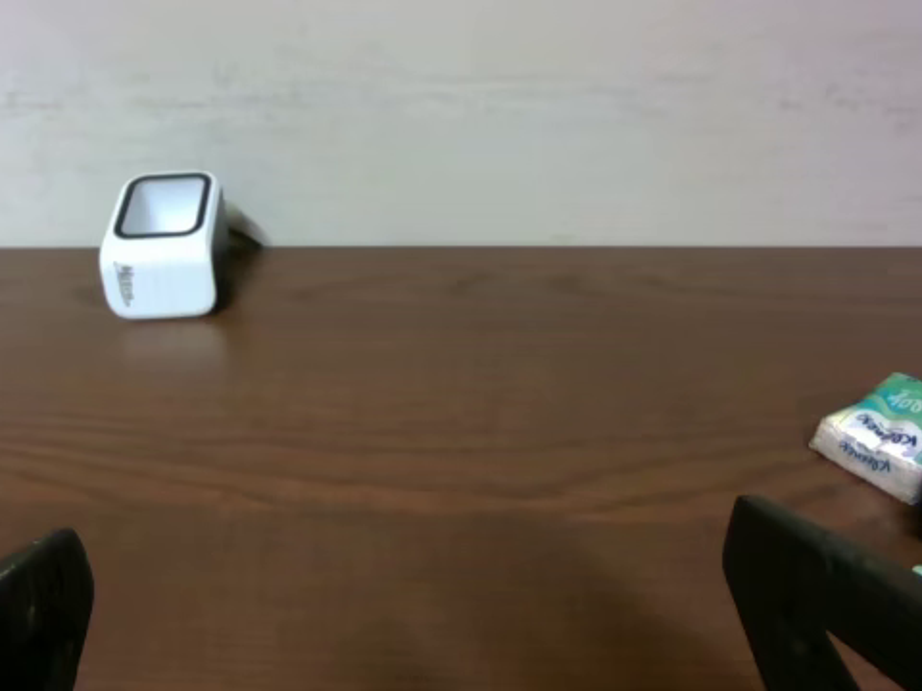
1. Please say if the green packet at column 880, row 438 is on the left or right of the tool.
Right.
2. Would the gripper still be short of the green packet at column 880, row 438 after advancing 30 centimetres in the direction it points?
No.
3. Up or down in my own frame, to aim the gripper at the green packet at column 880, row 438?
Down.
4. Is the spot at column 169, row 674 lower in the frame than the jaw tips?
Yes.
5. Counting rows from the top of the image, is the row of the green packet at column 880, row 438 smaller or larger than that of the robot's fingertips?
Smaller.
